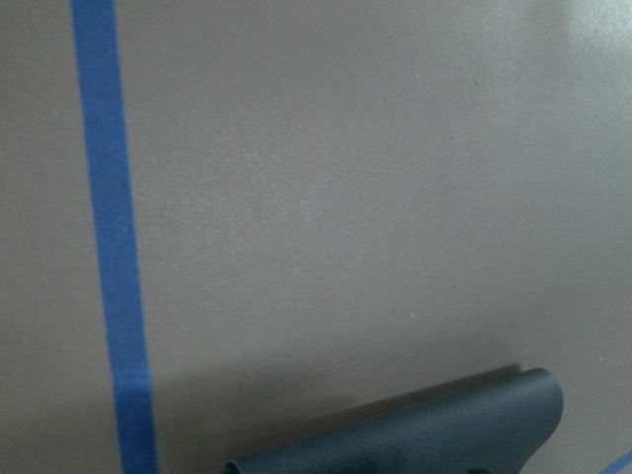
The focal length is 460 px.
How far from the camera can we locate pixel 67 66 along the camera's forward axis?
4.54 inches

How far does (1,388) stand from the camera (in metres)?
0.117

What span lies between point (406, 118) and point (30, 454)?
16.4 centimetres

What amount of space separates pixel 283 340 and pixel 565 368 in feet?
0.648

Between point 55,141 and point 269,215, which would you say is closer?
point 55,141

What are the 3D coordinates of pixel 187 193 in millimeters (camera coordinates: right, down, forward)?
(-39, -13, 136)

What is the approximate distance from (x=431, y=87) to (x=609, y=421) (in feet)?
0.910

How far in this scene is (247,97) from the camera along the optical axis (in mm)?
142

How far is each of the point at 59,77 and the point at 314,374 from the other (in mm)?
126

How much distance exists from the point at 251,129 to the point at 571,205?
0.193 meters

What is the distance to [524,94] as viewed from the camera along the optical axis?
21.5 cm

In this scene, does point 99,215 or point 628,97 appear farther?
point 628,97

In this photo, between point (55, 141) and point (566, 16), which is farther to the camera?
point (566, 16)

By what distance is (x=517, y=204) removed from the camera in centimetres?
22.4

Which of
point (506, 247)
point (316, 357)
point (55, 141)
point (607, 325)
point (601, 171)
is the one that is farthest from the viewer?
point (607, 325)

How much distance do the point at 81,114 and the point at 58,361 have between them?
67mm

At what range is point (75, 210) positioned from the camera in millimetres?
120

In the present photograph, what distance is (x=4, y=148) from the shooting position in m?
0.110

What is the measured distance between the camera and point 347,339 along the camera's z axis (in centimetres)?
17.7

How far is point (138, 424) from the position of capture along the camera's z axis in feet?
0.452

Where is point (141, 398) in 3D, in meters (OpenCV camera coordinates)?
(-0.053, 0.049, 0.137)

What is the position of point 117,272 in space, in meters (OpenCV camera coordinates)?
(-0.056, 0.010, 0.128)

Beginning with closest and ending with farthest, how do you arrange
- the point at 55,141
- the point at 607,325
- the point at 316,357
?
the point at 55,141 < the point at 316,357 < the point at 607,325
